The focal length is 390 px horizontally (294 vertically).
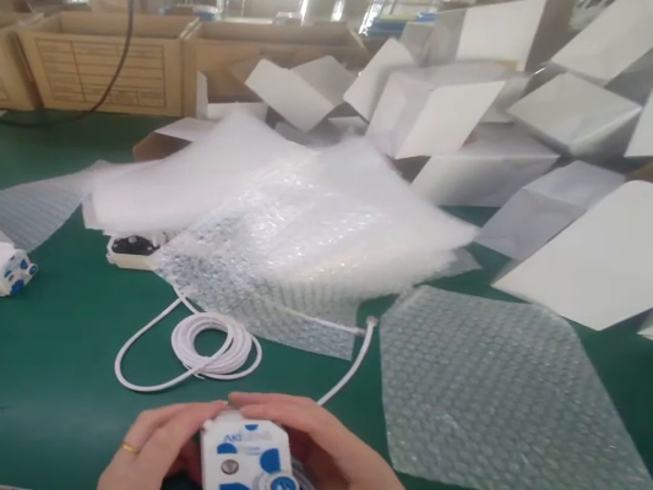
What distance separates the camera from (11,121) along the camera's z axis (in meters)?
0.73

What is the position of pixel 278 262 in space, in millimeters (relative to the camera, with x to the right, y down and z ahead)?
(-45, 22, 363)

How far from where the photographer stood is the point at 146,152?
1.877 ft

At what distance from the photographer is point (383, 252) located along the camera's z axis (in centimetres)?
39.3

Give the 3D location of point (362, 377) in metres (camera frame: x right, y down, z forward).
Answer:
(0.030, 0.164, 0.380)

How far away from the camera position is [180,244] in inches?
14.12

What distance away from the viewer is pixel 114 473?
7.84 inches

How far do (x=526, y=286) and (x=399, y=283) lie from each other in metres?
0.15

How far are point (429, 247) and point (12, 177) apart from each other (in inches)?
41.92

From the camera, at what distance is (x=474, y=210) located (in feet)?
2.37

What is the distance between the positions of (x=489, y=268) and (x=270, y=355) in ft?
1.10

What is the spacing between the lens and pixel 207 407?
0.23 metres

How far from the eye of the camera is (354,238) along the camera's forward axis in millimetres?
383

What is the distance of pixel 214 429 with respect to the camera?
0.724 ft

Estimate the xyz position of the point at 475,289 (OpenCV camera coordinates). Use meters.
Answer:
(0.162, 0.071, 0.525)
